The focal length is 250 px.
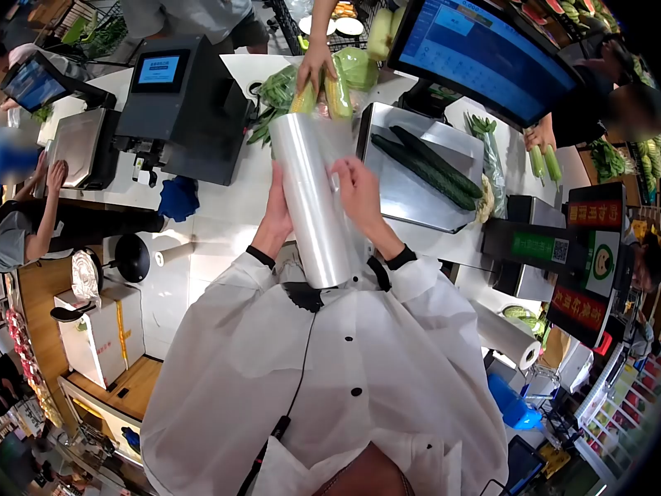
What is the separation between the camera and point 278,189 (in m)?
0.427

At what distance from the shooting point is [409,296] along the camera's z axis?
40.3cm

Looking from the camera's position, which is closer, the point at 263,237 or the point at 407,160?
the point at 263,237

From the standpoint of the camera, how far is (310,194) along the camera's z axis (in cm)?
42.0

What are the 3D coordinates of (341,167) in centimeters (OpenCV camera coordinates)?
(2.0, -13.2, 40.5)

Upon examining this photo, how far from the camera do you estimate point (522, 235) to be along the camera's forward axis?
60.0 centimetres

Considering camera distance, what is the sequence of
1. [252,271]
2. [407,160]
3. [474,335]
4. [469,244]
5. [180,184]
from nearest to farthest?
[474,335], [252,271], [407,160], [180,184], [469,244]

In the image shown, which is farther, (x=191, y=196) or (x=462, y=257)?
(x=462, y=257)

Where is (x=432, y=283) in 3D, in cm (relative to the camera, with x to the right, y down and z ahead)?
(16.7, 5.6, 39.0)

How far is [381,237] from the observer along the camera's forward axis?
0.407 meters

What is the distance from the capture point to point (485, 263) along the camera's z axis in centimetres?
83.0

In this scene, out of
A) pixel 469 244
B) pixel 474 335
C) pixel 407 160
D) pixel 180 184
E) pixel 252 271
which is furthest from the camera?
pixel 469 244

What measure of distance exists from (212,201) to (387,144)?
563mm

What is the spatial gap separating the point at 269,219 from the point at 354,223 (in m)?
0.158

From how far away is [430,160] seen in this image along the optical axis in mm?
570

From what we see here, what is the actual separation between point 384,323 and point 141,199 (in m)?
0.864

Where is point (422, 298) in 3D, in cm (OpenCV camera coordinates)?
(15.6, 8.4, 40.4)

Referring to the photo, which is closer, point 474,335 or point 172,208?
point 474,335

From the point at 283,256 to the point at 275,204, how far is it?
0.535 feet

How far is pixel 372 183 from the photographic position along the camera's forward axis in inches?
15.51

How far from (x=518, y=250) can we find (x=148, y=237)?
2.016 metres

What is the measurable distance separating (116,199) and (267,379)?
912 millimetres

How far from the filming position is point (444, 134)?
602 mm
